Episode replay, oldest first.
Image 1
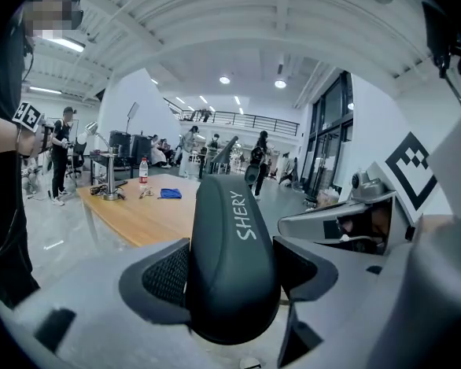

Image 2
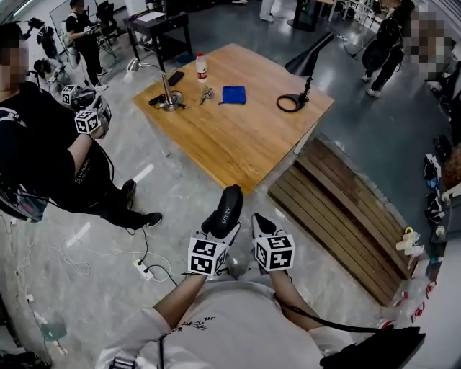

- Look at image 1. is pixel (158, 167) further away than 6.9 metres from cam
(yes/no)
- no
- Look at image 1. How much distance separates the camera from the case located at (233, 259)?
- 0.07 metres
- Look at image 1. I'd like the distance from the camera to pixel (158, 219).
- 0.50 metres
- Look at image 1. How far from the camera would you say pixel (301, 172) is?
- 5.33 metres
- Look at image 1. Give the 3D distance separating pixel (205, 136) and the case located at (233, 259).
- 7.06 metres
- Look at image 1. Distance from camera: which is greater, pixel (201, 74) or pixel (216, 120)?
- pixel (216, 120)
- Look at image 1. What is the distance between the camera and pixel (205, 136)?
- 6.41 metres
